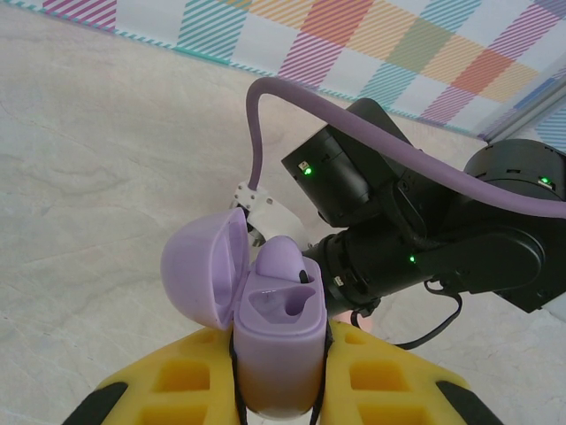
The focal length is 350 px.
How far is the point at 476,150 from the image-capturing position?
2.560 feet

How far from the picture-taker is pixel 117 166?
1.246 feet

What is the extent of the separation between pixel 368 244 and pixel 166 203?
0.24 meters

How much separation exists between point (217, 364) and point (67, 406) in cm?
26.8

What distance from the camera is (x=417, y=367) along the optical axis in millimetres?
67

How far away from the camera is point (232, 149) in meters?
0.47

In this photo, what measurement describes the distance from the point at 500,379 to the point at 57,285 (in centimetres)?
53.9

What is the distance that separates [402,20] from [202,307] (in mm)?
633

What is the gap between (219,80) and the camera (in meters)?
0.53

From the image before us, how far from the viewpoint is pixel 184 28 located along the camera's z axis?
516mm

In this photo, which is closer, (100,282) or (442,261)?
(442,261)

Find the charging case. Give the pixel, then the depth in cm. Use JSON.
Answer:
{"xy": [276, 341], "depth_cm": 6.7}

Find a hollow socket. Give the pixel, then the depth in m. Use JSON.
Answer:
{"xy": [283, 305], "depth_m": 0.082}

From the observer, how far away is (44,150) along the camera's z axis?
354 millimetres

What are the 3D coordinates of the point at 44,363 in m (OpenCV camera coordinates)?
(-0.181, 0.116, 0.267)

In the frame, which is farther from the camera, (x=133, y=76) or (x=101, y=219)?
(x=133, y=76)

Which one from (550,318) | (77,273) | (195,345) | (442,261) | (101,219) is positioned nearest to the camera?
(195,345)

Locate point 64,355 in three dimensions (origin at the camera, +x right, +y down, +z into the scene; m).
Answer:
(-0.171, 0.113, 0.274)

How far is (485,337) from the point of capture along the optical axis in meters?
0.49
